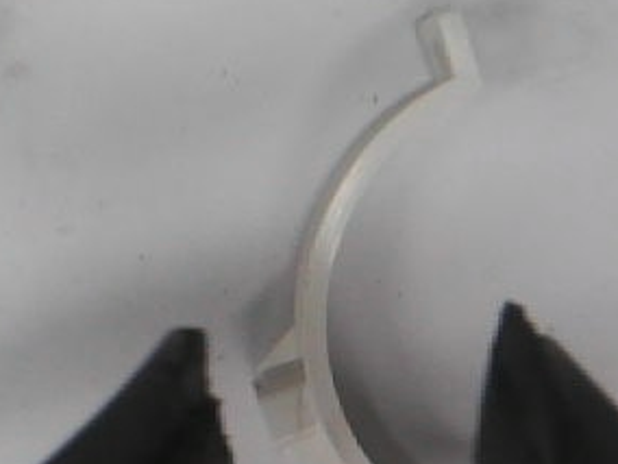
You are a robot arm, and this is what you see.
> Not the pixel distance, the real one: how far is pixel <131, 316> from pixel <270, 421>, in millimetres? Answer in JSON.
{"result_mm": 41}
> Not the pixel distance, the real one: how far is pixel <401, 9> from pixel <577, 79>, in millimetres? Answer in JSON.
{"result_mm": 47}
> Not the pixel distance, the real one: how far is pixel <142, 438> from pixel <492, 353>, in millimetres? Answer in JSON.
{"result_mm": 44}
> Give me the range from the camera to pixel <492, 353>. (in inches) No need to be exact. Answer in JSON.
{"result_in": 5}
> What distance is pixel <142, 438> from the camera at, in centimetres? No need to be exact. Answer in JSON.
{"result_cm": 10}
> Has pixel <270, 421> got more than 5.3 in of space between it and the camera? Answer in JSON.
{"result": true}
